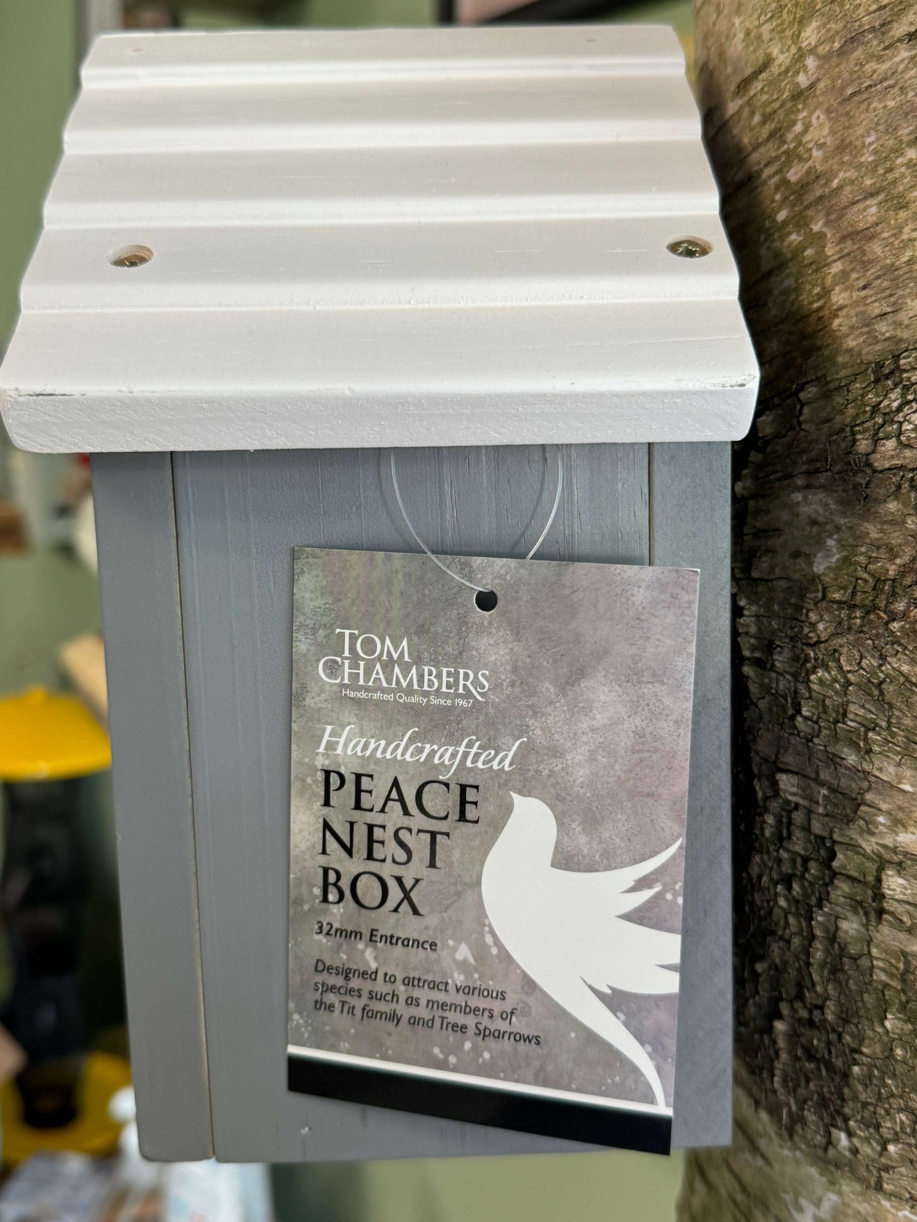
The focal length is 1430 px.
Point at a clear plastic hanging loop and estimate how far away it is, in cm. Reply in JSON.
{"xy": [439, 561], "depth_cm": 26.2}
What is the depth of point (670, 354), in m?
0.24
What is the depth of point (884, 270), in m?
0.25
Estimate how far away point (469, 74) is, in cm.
28.6
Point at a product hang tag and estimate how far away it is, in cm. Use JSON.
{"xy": [489, 841], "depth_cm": 26.5}
